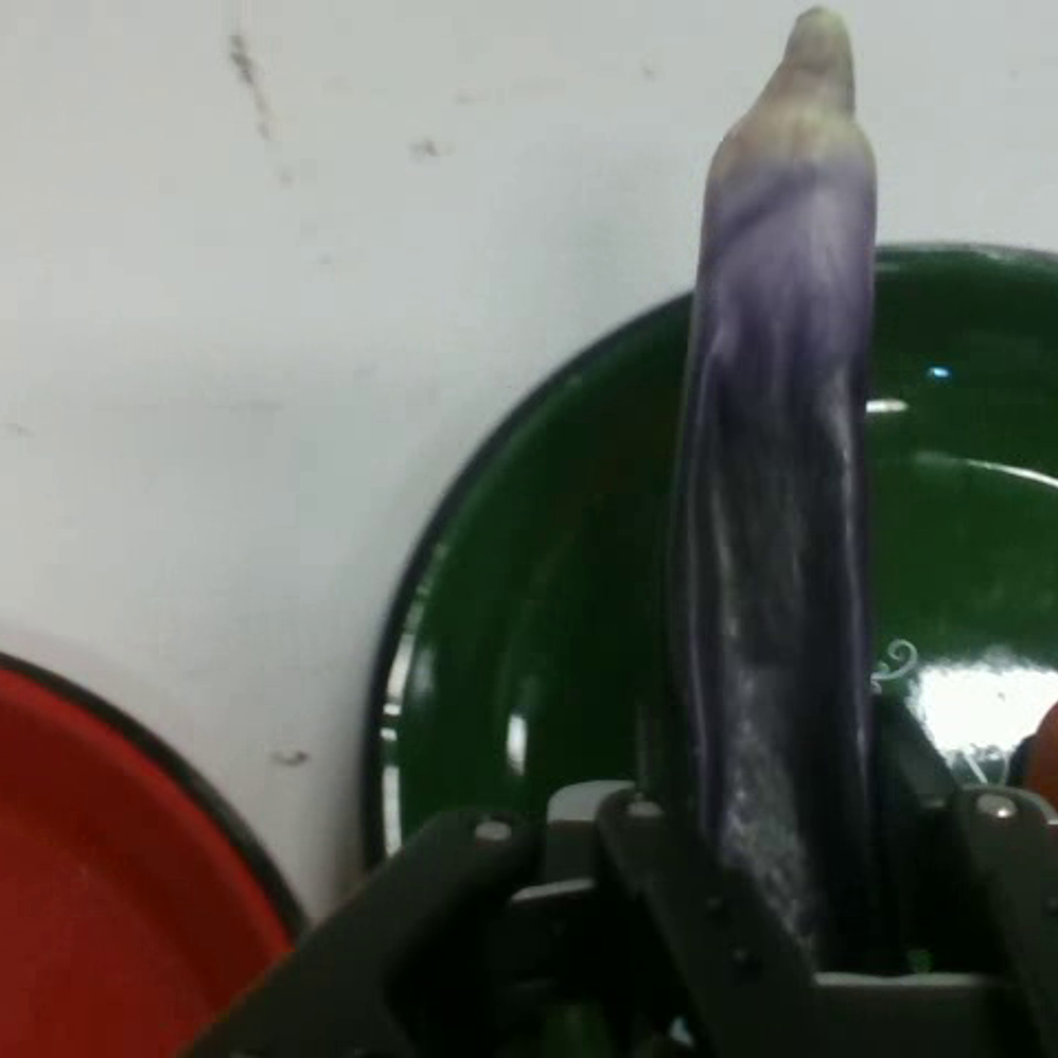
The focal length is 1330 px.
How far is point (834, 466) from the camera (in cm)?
17.2
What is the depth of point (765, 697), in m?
0.164
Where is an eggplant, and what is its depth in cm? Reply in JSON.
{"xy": [779, 510], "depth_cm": 17.1}
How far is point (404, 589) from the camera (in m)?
0.256
